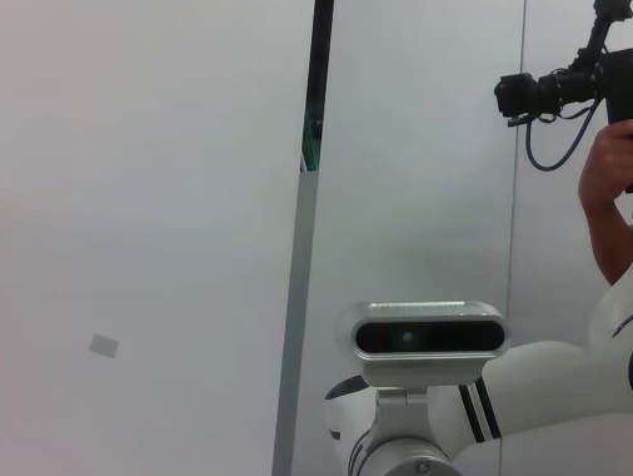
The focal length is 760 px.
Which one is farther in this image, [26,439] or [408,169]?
[408,169]

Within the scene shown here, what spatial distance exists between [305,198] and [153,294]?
63.3cm

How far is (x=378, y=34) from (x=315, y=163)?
0.285m

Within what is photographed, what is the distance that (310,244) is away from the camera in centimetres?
144.1

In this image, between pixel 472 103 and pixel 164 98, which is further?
pixel 472 103

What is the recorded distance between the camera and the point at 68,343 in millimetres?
849

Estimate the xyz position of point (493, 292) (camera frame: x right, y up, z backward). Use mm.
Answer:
(331, -102, -1435)

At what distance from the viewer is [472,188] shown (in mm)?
1465

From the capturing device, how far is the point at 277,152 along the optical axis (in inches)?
35.57

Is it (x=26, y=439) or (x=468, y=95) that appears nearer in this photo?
(x=26, y=439)

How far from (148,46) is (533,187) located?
0.849m

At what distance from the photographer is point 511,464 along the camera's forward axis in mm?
1420

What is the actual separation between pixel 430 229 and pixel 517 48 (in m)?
0.409

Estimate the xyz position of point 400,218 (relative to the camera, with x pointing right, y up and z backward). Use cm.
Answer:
(16.0, 3.7, -144.3)

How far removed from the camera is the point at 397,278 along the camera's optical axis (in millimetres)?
1424

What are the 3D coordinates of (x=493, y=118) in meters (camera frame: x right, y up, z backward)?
(0.344, 0.232, -1.493)

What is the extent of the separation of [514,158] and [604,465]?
597 millimetres

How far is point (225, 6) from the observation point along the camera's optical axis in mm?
922

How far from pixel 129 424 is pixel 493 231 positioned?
84.4 centimetres

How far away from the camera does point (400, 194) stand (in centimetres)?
145.1

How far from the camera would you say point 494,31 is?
152.4cm
